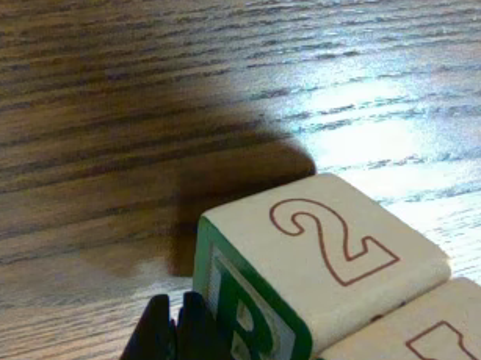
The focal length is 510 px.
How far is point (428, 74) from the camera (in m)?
0.104
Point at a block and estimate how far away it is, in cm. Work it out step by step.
Location: (311, 262)
Opposite edges: (237, 201), (353, 331)
Size in pixels = sqrt((353 - 237)**2 + (331 - 201)**2) = 174 px
True size ~ 2.8 cm
Depth = focal length * true size / size in pixels = 510 * 2.8 / 174 = 8.2 cm
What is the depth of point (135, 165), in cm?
9.0
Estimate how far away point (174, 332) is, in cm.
7.7
